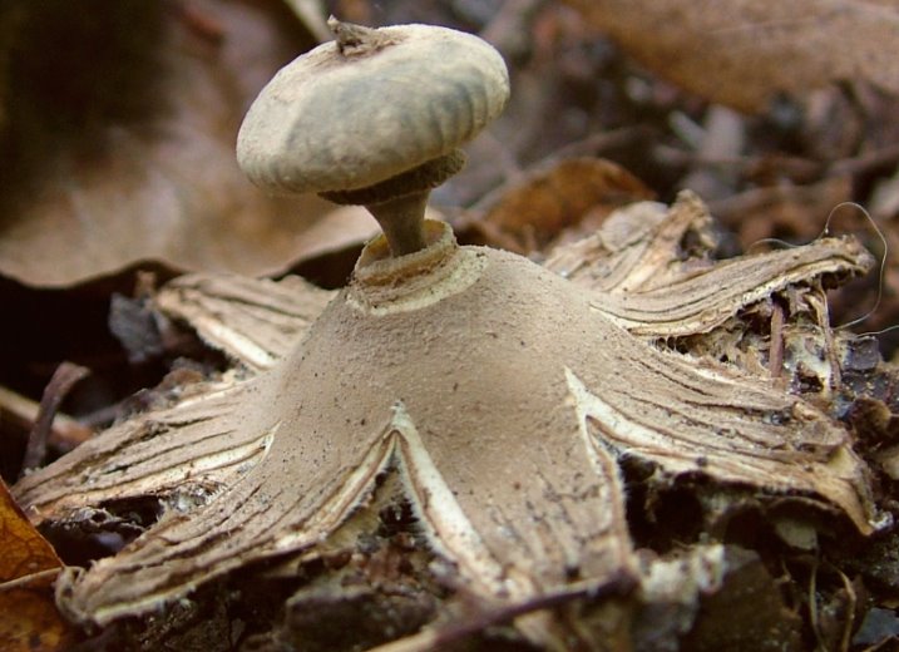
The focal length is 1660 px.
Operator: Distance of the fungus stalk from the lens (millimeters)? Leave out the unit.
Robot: 102
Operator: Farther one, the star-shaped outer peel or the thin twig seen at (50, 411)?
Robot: thin twig
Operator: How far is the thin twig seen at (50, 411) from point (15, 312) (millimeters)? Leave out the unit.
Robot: 22
